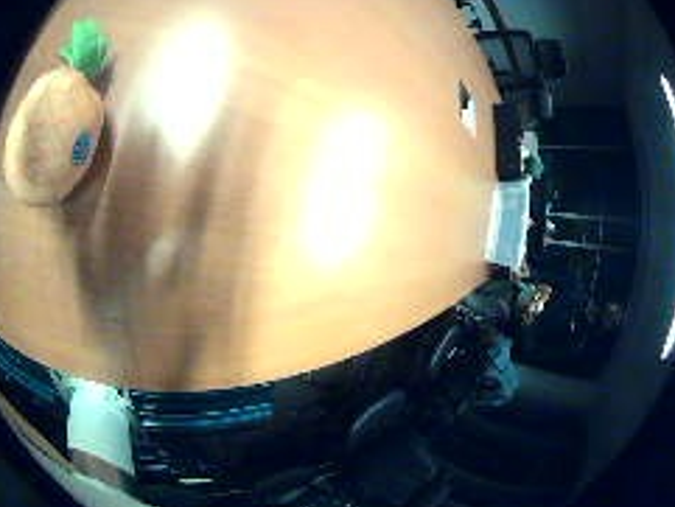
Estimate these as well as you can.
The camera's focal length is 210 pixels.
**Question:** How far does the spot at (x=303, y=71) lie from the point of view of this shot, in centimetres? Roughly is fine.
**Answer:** 19 centimetres

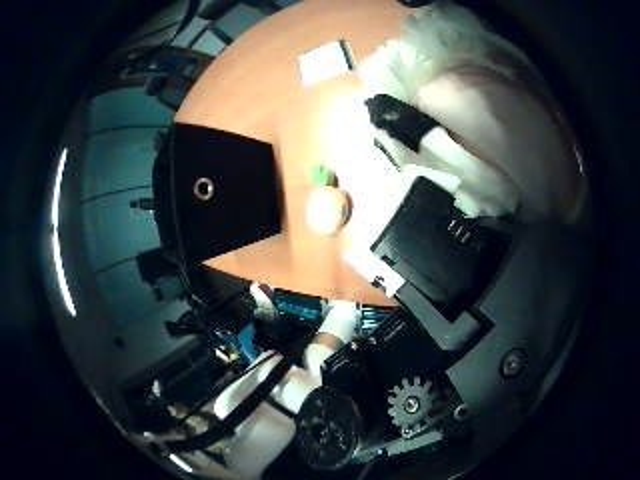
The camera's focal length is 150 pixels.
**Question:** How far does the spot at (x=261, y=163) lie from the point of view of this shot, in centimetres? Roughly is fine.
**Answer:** 36 centimetres

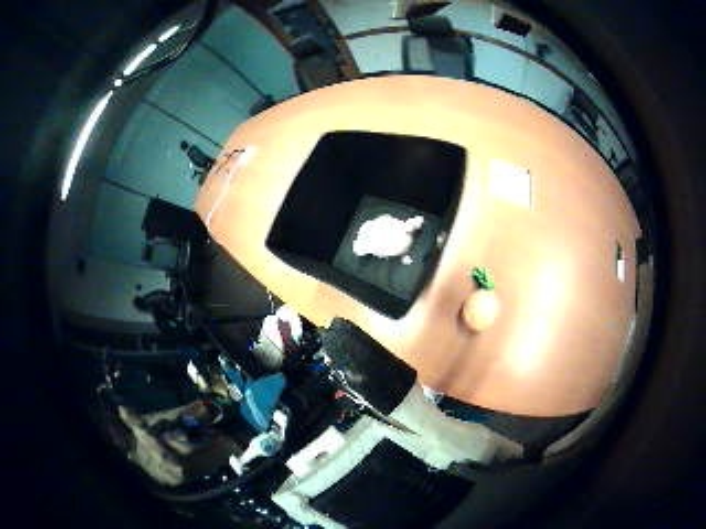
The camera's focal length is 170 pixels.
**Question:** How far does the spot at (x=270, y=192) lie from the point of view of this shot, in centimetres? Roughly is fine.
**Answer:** 77 centimetres

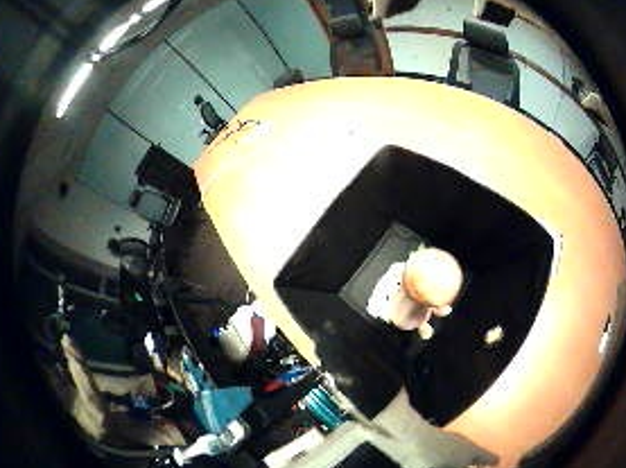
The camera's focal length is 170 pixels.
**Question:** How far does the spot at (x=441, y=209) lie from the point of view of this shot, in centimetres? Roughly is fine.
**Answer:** 25 centimetres

